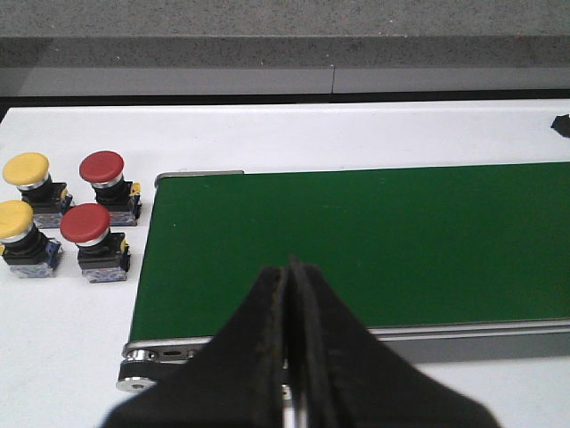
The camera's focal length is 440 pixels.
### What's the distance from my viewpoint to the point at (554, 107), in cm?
56.9 cm

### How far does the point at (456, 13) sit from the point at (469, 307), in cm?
37.5 cm

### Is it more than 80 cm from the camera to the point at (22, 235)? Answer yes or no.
no

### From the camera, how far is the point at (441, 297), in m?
0.318 m

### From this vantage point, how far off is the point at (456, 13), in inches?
20.9 in

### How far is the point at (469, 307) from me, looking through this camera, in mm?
313 mm

